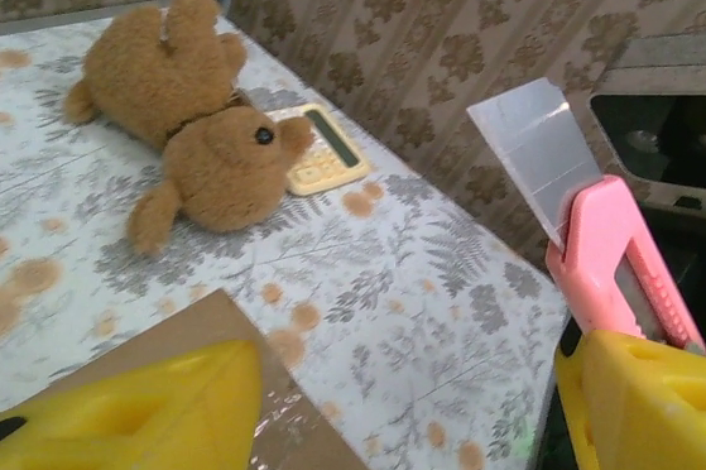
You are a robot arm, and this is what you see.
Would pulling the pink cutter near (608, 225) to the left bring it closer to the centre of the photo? yes
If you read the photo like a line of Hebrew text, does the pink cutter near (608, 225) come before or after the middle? before
